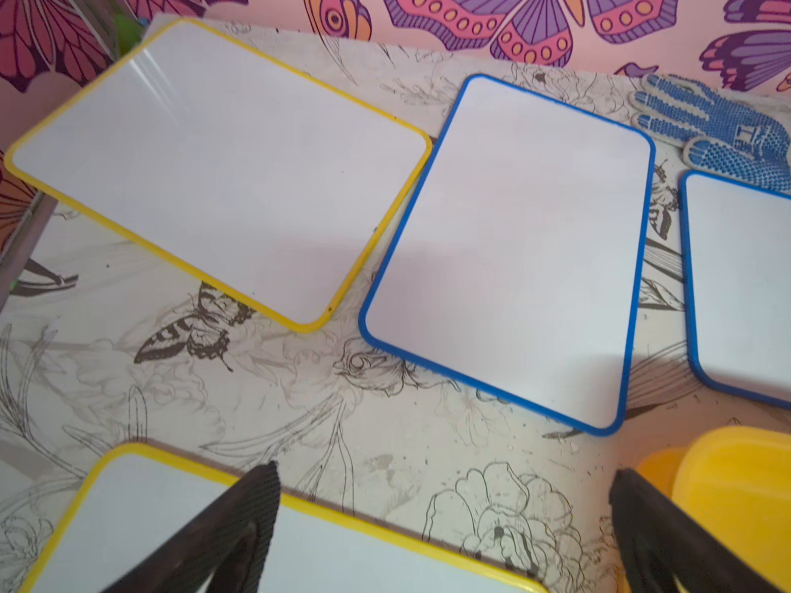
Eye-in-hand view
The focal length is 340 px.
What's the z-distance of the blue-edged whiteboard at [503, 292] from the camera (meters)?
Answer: Roughly 0.281 m
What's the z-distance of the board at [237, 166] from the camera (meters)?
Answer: Roughly 0.296 m
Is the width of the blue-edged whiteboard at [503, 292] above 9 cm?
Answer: Yes
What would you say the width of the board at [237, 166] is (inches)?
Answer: Roughly 11.8 in
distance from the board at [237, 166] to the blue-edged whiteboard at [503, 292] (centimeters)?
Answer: Roughly 25.1 cm
